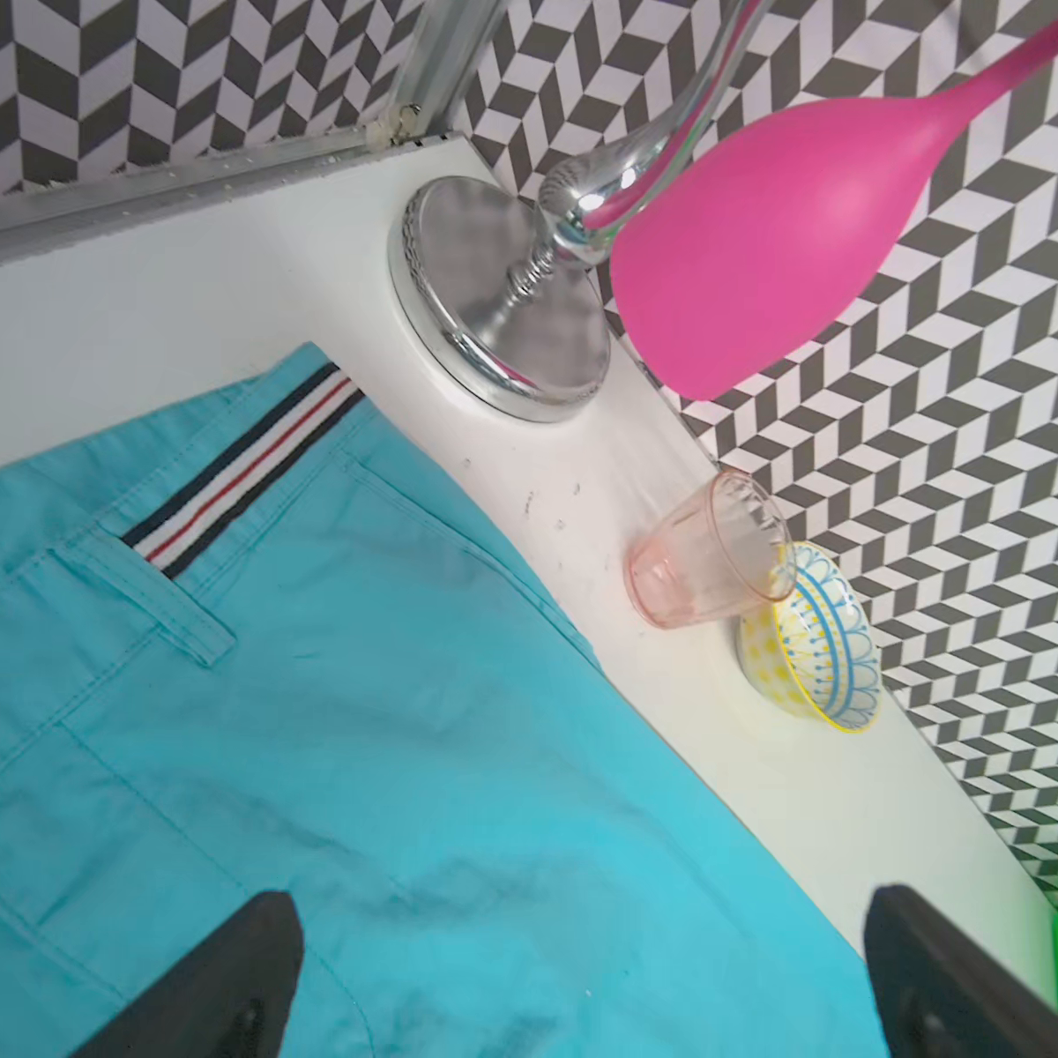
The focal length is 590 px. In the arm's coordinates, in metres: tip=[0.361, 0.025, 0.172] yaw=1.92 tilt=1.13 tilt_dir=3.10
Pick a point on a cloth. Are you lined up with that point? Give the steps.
Cloth: at (235, 670)
Where the gripper would land, going straight down: (249, 901)
Error right in the picture ≈ -0.021 m
Error up in the picture ≈ 0.074 m
Picture right, in the arm's axes = (cos(yaw), sin(yaw)) = (cos(1.92), sin(1.92)) = (-0.342, 0.940)
Picture up, in the arm's axes = (-sin(yaw), cos(yaw)) = (-0.940, -0.342)
Move = error right * picture right + error up * picture up = -0.021 * (-0.342, 0.940) + 0.074 * (-0.940, -0.342) = (-0.062, -0.045) m
New position = tip + move = (0.361, 0.025) + (-0.062, -0.045) = (0.299, -0.020) m
Length of the move = sqrt((-0.062)^2 + (-0.045)^2) = 0.077 m
Lined up (within 0.02 m)? 0.077 >= 0.02, so no
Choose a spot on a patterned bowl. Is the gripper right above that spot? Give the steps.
Patterned bowl: at (812, 622)
Where the gripper would land, going straight down: (249, 901)
Error right in the picture ≈ 0.364 m
Error up in the picture ≈ 0.178 m
Picture right, in the arm's axes = (cos(yaw), sin(yaw)) = (cos(1.92), sin(1.92)) = (-0.342, 0.940)
Picture up, in the arm's axes = (-sin(yaw), cos(yaw)) = (-0.940, -0.342)
Move = error right * picture right + error up * picture up = 0.364 * (-0.342, 0.940) + 0.178 * (-0.940, -0.342) = (-0.292, 0.281) m
New position = tip + move = (0.361, 0.025) + (-0.292, 0.281) = (0.069, 0.306) m
Length of the move = sqrt((-0.292)^2 + 0.281^2) = 0.405 m
Lined up (within 0.02 m)? 0.405 >= 0.02, so no
